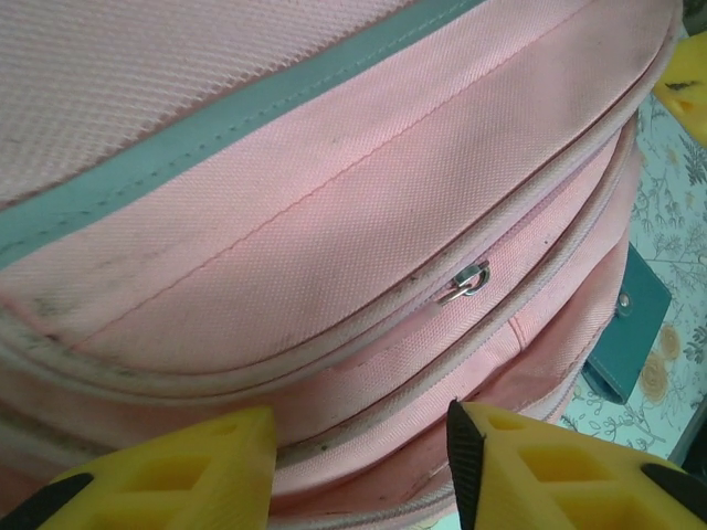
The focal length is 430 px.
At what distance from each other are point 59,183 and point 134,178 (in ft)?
0.036

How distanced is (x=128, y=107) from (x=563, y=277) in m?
0.128

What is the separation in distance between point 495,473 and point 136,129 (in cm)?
8.0

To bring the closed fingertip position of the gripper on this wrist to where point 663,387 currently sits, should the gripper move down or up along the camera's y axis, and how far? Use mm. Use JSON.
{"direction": "down", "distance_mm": 57}

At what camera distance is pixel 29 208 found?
0.068 metres

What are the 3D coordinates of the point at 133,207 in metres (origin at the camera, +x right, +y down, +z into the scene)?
(-0.039, -0.010, 0.075)

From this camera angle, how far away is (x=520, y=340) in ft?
0.446

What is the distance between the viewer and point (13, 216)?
67mm

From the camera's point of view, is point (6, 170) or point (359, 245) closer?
point (6, 170)

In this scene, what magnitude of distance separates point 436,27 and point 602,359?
0.239m

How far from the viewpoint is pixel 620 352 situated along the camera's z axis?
0.272 metres

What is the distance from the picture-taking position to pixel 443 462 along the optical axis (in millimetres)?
117

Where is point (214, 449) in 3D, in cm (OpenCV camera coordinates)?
(-2.4, 3.1, 7.1)

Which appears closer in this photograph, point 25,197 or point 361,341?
point 25,197

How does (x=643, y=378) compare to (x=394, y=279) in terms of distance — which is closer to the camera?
(x=394, y=279)

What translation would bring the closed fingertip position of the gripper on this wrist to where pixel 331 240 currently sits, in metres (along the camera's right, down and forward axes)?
(-0.008, -0.040, 0.004)

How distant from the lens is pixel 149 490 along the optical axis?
67 millimetres

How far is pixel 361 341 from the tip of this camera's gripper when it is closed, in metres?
0.018

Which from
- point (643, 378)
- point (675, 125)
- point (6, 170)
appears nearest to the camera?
point (6, 170)

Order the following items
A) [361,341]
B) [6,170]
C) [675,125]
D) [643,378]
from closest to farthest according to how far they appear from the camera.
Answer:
[6,170] → [361,341] → [643,378] → [675,125]

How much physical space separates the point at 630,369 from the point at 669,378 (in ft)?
0.285

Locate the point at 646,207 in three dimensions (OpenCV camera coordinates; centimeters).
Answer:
(24.6, -5.0, 36.2)

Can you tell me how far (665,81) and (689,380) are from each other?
300 millimetres

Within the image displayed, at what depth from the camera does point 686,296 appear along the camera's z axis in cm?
36.4

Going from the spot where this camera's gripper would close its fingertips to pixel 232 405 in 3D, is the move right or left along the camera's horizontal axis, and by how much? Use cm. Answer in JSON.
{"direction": "left", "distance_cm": 2.7}

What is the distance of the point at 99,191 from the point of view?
7.2 centimetres

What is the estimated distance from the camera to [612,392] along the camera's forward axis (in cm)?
26.7
